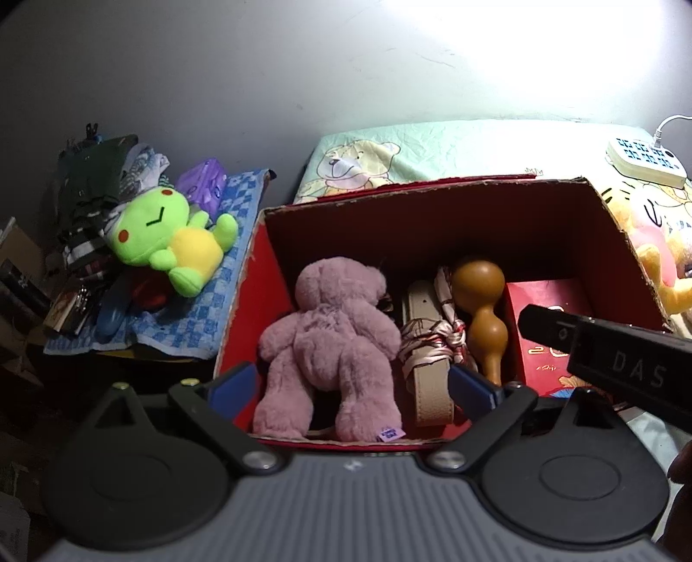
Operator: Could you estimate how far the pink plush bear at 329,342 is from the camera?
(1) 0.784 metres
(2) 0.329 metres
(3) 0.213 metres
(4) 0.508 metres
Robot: (3)
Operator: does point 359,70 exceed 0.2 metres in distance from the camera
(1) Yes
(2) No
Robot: (1)
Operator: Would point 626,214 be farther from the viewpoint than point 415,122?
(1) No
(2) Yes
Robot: (1)
